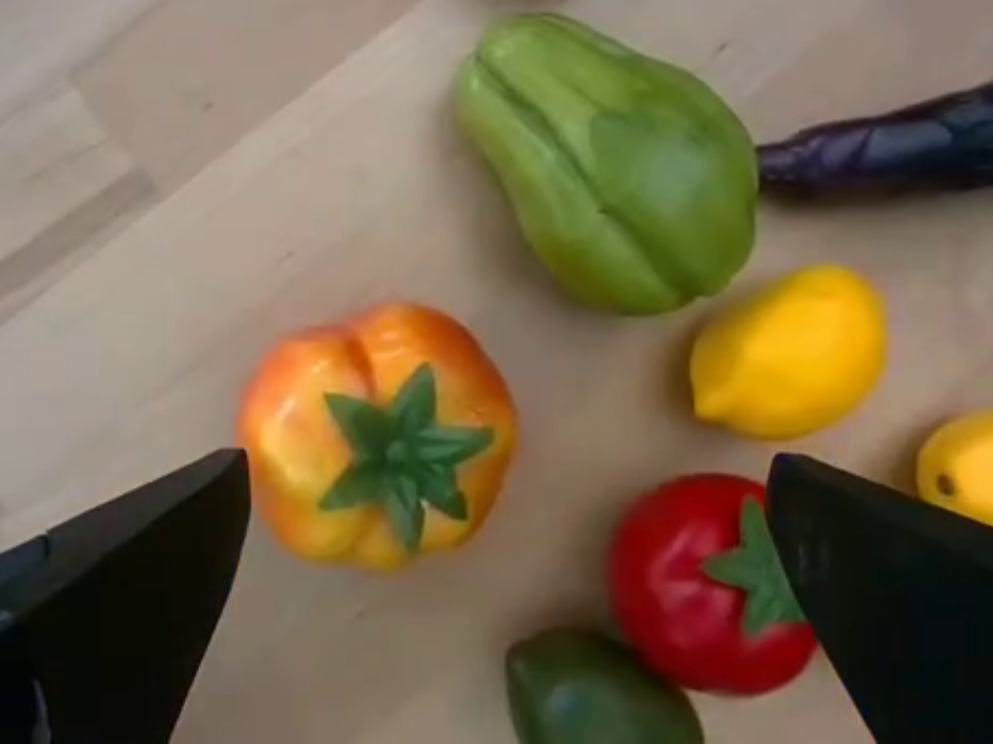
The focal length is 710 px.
The estimate for the length of the lemon is 67 mm.
In terms of distance to the camera, between the orange-and-yellow tomato at pixel (374, 430) and the lemon the larger belongs to the lemon.
The span of the wrinkled green squash along its longest direction is 96 mm.
The estimated width of the wrinkled green squash is 65 mm.
The lemon is roughly 47 mm across.
A straight line from the lemon at pixel (786, 348) to the red tomato at pixel (710, 581) would be 75 mm long.
